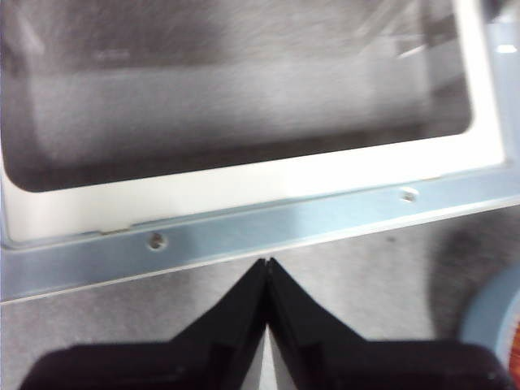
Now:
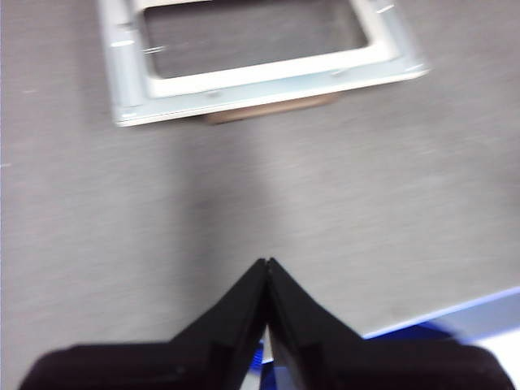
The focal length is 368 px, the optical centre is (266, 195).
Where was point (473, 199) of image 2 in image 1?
out of view
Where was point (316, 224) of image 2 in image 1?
out of view
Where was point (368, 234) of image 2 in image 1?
out of view
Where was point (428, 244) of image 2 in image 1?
out of view
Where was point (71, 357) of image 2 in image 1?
on the gripper
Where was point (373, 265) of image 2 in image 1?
out of view
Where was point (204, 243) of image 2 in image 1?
out of view
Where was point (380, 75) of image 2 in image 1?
[476, 199]
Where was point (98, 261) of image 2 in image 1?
out of view
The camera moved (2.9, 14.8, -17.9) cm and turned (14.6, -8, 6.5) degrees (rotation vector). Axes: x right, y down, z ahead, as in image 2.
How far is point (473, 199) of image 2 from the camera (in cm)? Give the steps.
Match in image 1: out of view, so can't triangulate
Estimated depth ≈ 36.1 cm
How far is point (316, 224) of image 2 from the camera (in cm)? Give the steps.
Match in image 1: out of view, so can't triangulate
Estimated depth ≈ 34.1 cm
